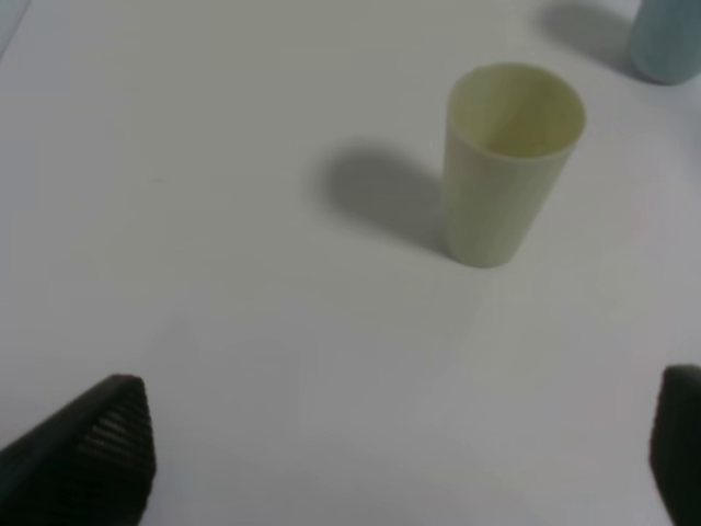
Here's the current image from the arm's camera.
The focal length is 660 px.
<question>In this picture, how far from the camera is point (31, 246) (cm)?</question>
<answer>37.0</answer>
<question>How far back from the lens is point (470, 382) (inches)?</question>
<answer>13.0</answer>
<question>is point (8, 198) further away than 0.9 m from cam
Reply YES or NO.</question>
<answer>NO.</answer>
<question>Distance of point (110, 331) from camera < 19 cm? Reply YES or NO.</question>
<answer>NO.</answer>
